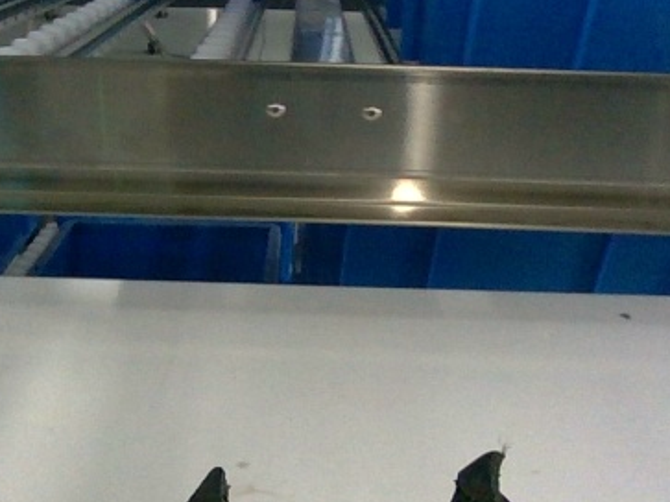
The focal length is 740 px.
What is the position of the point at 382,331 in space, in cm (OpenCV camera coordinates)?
(3.2, 5.6, 51.4)

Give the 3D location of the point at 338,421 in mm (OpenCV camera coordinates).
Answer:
(2, 103, 442)

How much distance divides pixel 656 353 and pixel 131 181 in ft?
1.198

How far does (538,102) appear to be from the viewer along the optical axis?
0.435 meters

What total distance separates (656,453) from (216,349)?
0.275 metres

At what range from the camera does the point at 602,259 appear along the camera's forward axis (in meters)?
0.835

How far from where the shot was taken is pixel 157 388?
17.89 inches

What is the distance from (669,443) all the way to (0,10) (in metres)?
0.759

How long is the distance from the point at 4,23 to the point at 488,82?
0.563 meters

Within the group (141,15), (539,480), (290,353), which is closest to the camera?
(539,480)

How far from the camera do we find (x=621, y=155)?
17.96 inches

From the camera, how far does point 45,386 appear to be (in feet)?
1.477

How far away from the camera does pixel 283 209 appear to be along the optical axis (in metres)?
0.468

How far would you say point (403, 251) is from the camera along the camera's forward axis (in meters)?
0.821

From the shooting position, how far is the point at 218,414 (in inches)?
17.31

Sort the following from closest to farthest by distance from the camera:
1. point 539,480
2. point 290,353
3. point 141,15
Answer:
point 539,480, point 290,353, point 141,15

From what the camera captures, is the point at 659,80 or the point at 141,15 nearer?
the point at 659,80

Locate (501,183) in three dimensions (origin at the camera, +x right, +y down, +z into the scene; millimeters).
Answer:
(99, -39, 463)

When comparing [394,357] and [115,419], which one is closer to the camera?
[115,419]

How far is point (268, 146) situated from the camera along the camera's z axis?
449 millimetres

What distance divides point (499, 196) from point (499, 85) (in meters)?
0.070

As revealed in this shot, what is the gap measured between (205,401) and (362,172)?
0.168 m
